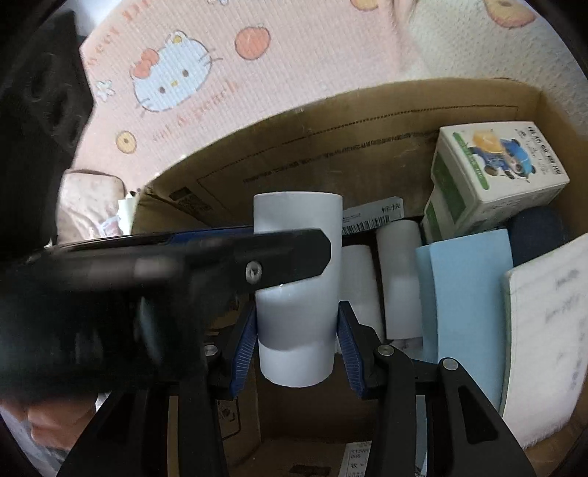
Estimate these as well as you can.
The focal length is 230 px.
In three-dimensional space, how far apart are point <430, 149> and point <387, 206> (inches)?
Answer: About 2.3 inches, straight-line.
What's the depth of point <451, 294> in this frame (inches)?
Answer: Approximately 3.4 inches.
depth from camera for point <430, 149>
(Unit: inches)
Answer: Looks like 4.1 inches.
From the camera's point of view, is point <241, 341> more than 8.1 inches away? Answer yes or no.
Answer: No.
